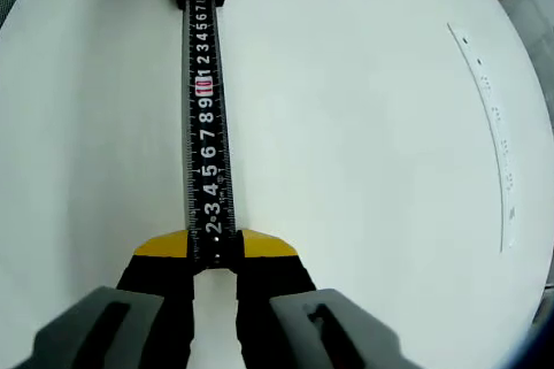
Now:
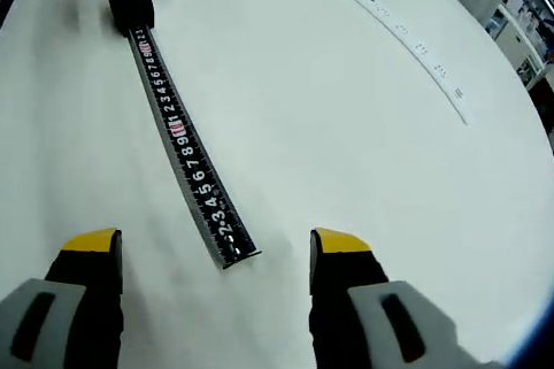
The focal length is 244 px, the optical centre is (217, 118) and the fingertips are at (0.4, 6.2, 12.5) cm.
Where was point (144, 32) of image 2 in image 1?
[206, 2]
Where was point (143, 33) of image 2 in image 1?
[204, 2]
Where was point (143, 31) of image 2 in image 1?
[206, 2]
